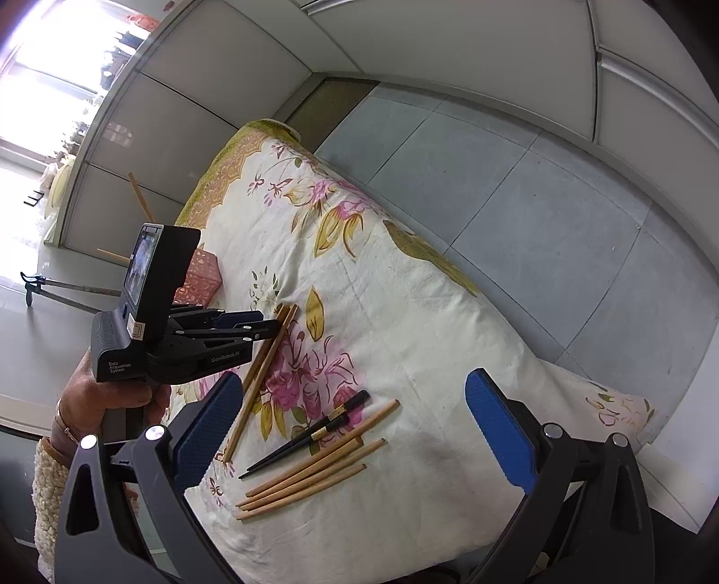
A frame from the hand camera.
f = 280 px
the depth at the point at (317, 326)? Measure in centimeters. 24.9 centimeters.
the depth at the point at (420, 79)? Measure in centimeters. 55.1 centimeters.
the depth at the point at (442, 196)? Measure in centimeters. 55.6 centimeters.
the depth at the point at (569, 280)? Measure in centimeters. 37.7 centimeters.
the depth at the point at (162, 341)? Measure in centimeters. 15.0 centimeters.
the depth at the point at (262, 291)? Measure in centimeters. 31.4 centimeters.
